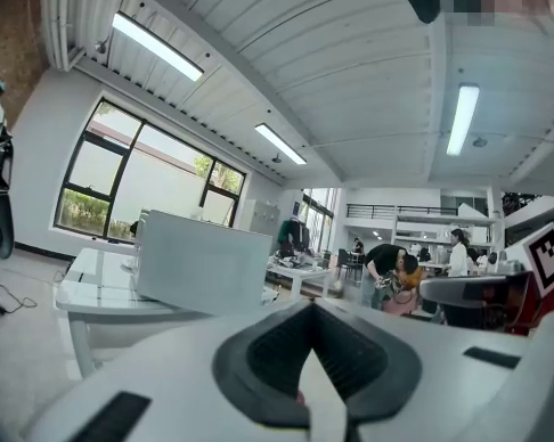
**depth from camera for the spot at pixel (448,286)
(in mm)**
123 mm

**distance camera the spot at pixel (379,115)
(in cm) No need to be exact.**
186 cm

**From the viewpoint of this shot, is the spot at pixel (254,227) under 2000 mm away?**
nope

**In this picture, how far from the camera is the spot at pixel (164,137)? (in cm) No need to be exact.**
296 cm

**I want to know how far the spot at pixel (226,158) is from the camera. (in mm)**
3891 mm

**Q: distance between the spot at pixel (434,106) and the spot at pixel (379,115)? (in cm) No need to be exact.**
80 cm

